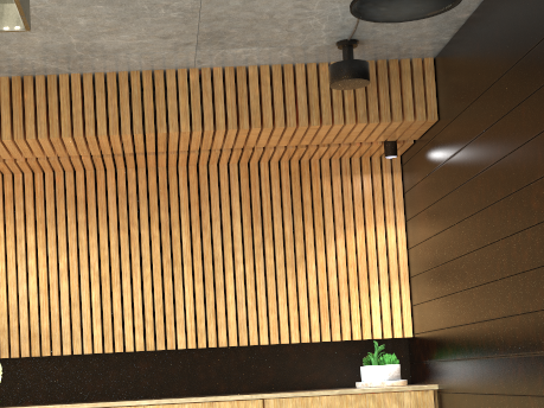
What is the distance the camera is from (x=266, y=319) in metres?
8.10

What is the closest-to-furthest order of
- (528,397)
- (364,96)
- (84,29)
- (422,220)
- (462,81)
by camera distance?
(528,397) < (84,29) < (462,81) < (364,96) < (422,220)

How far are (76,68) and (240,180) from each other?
194cm

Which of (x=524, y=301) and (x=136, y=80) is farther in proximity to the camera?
(x=136, y=80)

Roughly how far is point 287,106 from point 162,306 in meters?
2.02

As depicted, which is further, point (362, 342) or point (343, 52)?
point (362, 342)

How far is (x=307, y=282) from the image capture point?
838 centimetres

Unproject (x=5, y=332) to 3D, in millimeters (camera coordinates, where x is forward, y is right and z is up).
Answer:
(7869, -2039, -978)

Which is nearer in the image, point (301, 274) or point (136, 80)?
point (136, 80)

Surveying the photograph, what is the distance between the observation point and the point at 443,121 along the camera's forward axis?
283 inches

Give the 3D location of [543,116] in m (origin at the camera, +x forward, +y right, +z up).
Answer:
(5.41, 1.34, 0.43)

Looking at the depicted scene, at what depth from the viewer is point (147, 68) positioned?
7117 millimetres

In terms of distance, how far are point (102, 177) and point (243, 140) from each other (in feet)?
4.30

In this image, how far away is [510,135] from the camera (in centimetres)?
590

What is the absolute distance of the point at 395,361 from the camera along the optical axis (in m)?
8.00

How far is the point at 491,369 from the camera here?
20.8 ft

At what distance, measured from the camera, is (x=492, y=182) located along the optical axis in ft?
20.4

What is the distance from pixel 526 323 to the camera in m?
5.71

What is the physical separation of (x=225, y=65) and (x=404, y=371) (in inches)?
113

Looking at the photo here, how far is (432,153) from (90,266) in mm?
2689

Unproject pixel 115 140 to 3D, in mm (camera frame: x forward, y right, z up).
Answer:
(7223, -1076, 435)

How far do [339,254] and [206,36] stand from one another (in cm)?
239

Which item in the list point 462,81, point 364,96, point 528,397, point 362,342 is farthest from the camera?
point 362,342
